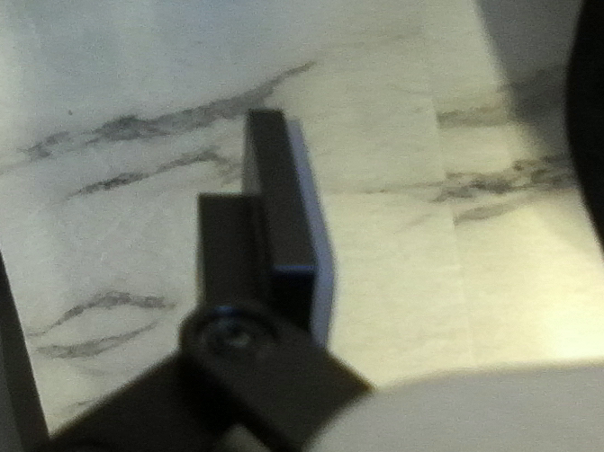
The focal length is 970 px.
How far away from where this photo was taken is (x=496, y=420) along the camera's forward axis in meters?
0.077

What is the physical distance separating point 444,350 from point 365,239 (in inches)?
1.46

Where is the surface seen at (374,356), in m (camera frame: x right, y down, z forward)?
(0.020, 0.037, 0.286)

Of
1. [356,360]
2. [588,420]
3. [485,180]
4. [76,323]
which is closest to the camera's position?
[588,420]

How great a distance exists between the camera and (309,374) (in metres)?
0.099

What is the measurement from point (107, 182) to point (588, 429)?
0.236m

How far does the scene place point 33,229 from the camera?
31.4 centimetres

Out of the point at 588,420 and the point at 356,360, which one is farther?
the point at 356,360

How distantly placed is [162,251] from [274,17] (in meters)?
0.083

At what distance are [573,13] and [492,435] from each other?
177 millimetres

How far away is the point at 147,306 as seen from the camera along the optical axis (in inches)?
12.15

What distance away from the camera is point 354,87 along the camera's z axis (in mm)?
259

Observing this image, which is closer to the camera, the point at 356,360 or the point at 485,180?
the point at 485,180

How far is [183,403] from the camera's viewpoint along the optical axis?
10.1 centimetres

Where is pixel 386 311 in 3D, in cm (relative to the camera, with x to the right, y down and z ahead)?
(2.3, 2.3, 27.9)

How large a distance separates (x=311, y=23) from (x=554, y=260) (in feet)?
0.282

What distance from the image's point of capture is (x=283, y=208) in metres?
0.118

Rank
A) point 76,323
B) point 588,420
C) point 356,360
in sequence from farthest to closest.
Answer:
point 76,323 > point 356,360 > point 588,420

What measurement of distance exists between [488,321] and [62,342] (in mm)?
143

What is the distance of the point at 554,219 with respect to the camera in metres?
0.253

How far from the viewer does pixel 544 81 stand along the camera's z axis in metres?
0.242

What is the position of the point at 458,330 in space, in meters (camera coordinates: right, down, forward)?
(0.041, 0.028, 0.273)
